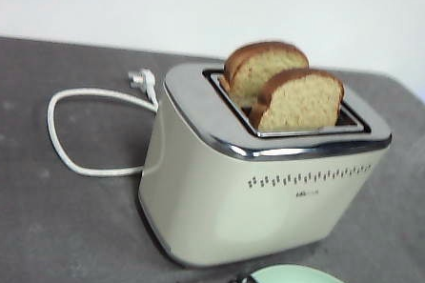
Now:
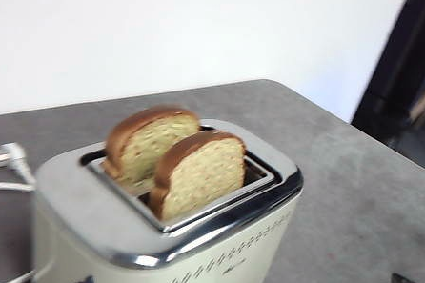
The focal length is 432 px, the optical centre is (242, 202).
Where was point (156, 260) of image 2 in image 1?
[244, 153]
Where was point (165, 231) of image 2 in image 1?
[257, 136]
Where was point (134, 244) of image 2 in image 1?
[230, 136]
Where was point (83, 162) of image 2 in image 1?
[204, 73]
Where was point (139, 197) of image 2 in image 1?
[242, 109]
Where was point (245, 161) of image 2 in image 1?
[340, 110]
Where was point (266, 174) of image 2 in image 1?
[356, 124]
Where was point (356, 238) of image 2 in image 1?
out of view
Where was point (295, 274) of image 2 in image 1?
[363, 240]
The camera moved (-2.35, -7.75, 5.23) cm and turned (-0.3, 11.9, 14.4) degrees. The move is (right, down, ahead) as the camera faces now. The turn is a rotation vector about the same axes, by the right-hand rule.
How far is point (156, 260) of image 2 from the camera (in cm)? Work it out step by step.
In image 1: (244, 153)
Lens distortion: small
Without the rotation = (244, 153) rotated by (0.3, -11.9, -14.4) degrees = (141, 162)
Shift in y = 162 - 260 = -98 px
Pixels from centre = 162 - 202 = -40 px
Depth = (focal length · move down - pixels from centre · move ahead) / shift = (432 · (-7.75) - (-40) · 5.23) / (-98) = (-3348 - (-209.2)) / (-98) = -3138.8 / (-98) = 32.0 cm
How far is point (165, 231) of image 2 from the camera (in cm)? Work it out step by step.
In image 1: (257, 136)
Lens distortion: small
Without the rotation = (257, 136) rotated by (0.3, -11.9, -14.4) degrees = (150, 142)
Shift in y = 142 - 231 = -89 px
Pixels from centre = 142 - 202 = -60 px
Depth = (focal length · move down - pixels from centre · move ahead) / shift = (432 · (-7.75) - (-60) · 5.23) / (-89) = (-3348 - (-313.8)) / (-89) = -3034.2 / (-89) = 34.1 cm
